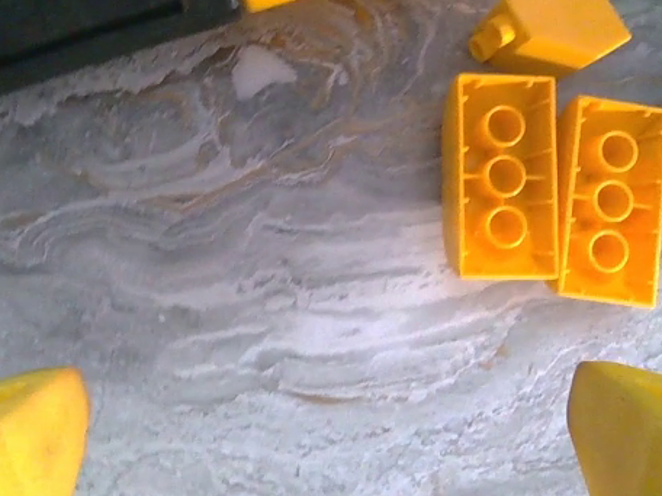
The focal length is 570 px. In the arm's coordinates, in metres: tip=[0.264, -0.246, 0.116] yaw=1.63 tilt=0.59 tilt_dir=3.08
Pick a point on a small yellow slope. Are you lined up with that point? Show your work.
Small yellow slope: at (558, 19)
Where the gripper would land: (302, 327)
Gap right in the image ≈ 0.077 m
Gap up in the image ≈ 0.095 m
Image right, in the arm's axes = (cos(yaw), sin(yaw)) = (cos(1.63), sin(1.63)) = (-0.059, 0.998)
Image up, in the arm's axes = (-sin(yaw), cos(yaw)) = (-0.998, -0.059)
Move = gap right × image right + gap up × image up = 0.077 × (-0.059, 0.998) + 0.095 × (-0.998, -0.059) = (-0.099, 0.071) m
Target = tip + move = (0.264, -0.246) + (-0.099, 0.071) = (0.165, -0.175) m
Distance to move = √((-0.099)² + 0.071²) = 0.122 m
Lined up (within 0.02 m)? 0.122 ≥ 0.02, so no
